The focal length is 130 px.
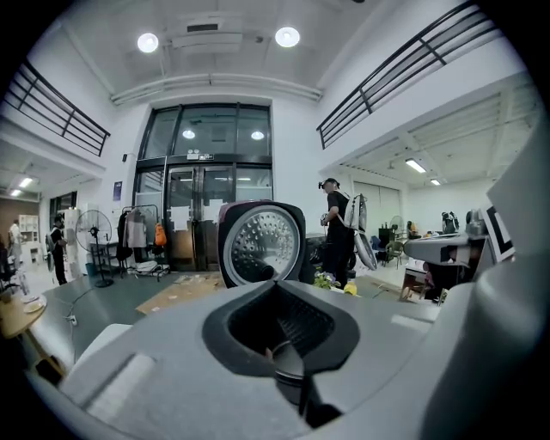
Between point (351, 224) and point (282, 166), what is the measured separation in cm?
214.1

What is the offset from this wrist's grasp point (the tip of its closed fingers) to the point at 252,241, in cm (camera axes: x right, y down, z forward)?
(-5.9, 0.5, 20.1)

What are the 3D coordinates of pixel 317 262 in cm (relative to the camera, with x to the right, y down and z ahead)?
(79.5, 79.8, 218.4)

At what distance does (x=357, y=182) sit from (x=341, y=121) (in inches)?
73.75

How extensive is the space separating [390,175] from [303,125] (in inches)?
138.45

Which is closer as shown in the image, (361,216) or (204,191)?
(361,216)

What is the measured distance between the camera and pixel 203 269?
263.3 centimetres

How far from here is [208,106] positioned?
107.46 inches

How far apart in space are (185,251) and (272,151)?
10.162ft

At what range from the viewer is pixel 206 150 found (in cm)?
272.6

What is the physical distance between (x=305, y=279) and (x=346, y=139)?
2691 mm

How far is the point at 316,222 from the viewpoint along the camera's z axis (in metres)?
3.030

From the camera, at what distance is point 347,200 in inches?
54.47

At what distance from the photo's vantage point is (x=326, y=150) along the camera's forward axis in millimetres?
2650

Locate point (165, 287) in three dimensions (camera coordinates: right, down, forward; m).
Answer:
(-1.883, 1.220, 1.722)

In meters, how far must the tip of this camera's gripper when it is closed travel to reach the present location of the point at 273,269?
0.258

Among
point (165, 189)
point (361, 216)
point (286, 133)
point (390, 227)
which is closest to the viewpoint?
point (361, 216)

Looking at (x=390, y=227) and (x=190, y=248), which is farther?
(x=390, y=227)

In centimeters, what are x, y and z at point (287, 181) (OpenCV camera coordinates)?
(32.7, -82.4, 287.1)

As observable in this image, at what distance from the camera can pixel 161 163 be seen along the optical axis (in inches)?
92.65

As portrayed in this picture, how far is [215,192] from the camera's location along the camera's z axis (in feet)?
9.020

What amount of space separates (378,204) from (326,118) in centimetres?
317.6

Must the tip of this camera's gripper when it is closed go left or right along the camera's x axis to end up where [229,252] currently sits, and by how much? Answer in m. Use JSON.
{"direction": "left", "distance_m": 0.103}

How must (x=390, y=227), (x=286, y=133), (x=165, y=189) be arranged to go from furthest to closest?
(x=390, y=227) → (x=286, y=133) → (x=165, y=189)

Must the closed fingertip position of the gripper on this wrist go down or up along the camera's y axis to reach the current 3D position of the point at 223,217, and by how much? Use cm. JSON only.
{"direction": "up", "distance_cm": 5.4}

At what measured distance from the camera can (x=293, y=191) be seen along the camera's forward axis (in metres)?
2.901

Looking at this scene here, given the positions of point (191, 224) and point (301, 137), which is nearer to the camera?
point (191, 224)
